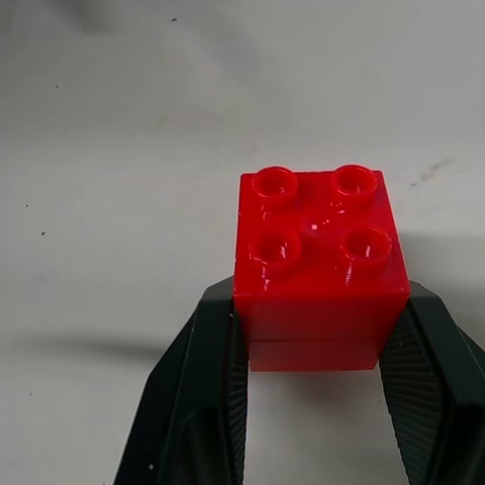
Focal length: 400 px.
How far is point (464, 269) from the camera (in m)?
0.115
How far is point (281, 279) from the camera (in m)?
0.073
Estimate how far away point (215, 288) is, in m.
0.083
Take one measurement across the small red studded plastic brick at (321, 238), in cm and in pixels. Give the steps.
Physical span ≈ 3.5 cm
Edge pixels: (321, 172), (321, 340)
Span in pixels = 340 - 172 = 168 px
